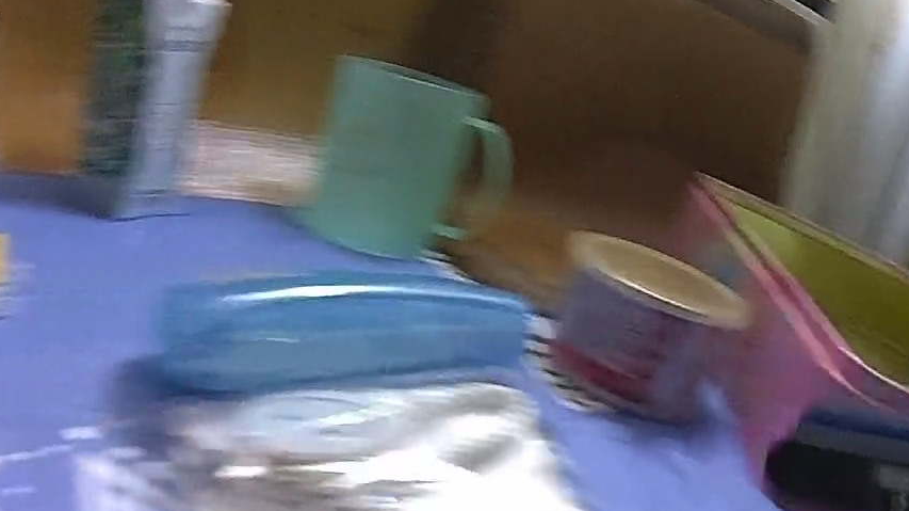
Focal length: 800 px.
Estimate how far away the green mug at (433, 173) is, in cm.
44.4
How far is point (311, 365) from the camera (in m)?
0.250
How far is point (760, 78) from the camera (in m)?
0.560
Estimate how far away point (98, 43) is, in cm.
36.3
